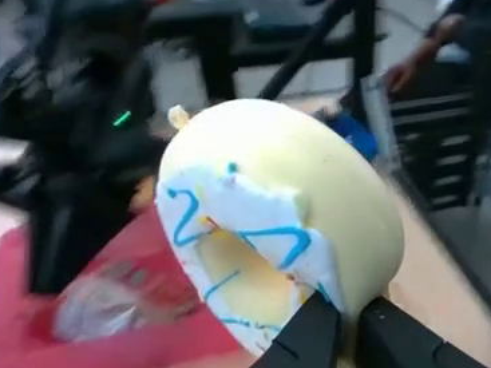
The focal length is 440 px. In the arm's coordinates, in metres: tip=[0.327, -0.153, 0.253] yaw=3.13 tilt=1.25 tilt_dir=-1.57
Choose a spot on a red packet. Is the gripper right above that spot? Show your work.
Red packet: at (143, 349)
Going straight down, the gripper lands at: (346, 303)
Offset right in the picture ≈ -0.158 m
Offset up in the picture ≈ 0.151 m, ignoring height (the point only appears below the landing spot because of the viewpoint)
Picture right, in the arm's axes = (cos(yaw), sin(yaw)) = (cos(3.13), sin(3.13)) = (-1.000, 0.012)
Picture up, in the arm's axes = (-sin(yaw), cos(yaw)) = (-0.012, -1.000)
Move = offset right × picture right + offset up × picture up = -0.158 × (-1.000, 0.012) + 0.151 × (-0.012, -1.000) = (0.156, -0.153) m
Goal = tip + move = (0.327, -0.153) + (0.156, -0.153) = (0.483, -0.306) m
Distance to move = √(0.156² + (-0.153)²) = 0.219 m
Lined up (within 0.02 m)? 0.219 ≥ 0.02, so no
